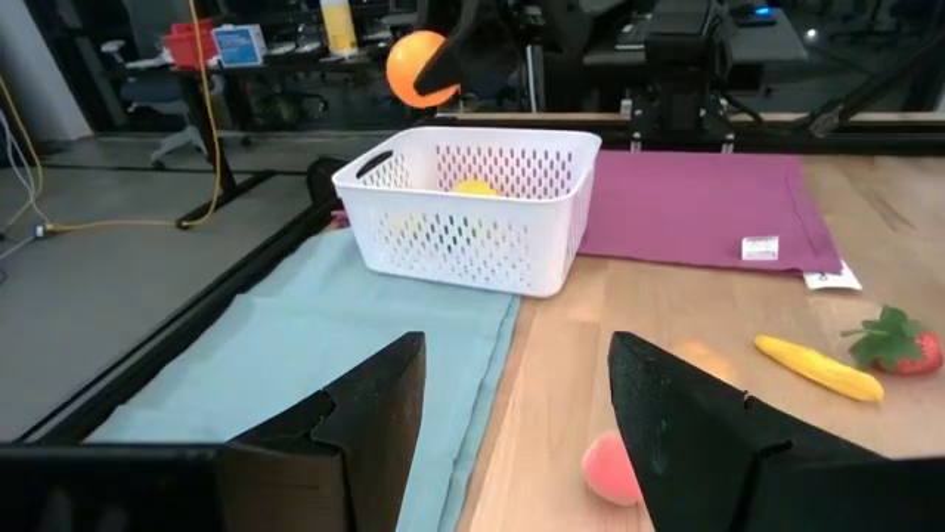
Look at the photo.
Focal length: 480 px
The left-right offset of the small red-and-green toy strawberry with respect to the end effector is 22.2 cm to the right.
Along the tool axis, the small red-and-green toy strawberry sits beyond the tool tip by 13.6 cm.
